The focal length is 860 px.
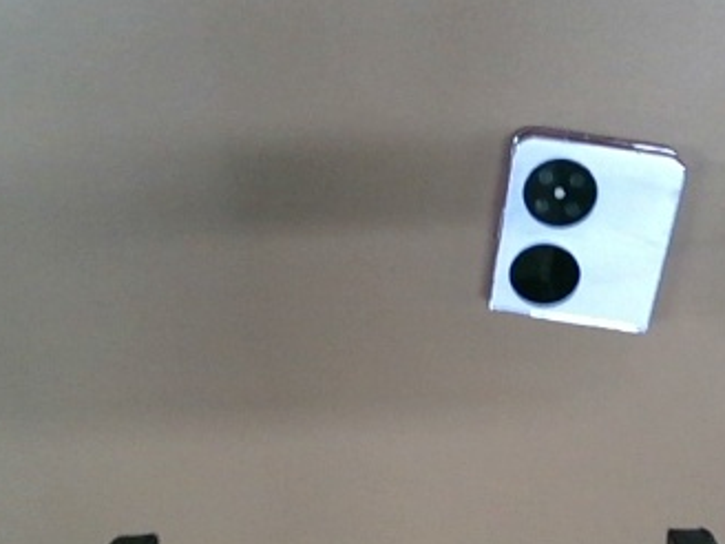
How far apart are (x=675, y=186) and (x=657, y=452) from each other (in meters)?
0.148

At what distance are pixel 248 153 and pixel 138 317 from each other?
0.359ft

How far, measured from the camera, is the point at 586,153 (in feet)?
1.194

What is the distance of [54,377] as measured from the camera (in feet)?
1.560

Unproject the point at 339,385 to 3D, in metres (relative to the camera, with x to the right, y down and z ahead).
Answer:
(-0.011, 0.058, 0.446)

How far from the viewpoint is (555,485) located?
450 millimetres

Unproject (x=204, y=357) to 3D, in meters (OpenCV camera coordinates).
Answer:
(-0.079, 0.043, 0.453)

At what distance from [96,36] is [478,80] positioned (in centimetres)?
17.0

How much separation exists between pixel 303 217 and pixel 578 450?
184 mm

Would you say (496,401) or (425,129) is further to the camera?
(496,401)

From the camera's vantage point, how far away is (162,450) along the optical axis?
484mm

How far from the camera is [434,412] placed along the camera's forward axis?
0.443 metres

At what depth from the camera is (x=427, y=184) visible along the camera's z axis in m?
0.392

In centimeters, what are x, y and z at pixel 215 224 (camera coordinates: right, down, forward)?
(-6.9, -2.3, 41.9)

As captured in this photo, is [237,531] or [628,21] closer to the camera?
[628,21]

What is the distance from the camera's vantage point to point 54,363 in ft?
1.548

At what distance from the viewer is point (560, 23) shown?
34.9 centimetres

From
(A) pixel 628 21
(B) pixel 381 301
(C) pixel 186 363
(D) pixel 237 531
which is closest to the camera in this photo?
(A) pixel 628 21

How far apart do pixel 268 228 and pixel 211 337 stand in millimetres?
69

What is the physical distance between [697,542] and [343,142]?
28.2 cm

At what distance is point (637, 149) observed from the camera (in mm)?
363

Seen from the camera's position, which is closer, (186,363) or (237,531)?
(186,363)

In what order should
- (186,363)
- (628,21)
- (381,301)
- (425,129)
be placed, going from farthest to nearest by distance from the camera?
(186,363) > (381,301) > (425,129) > (628,21)
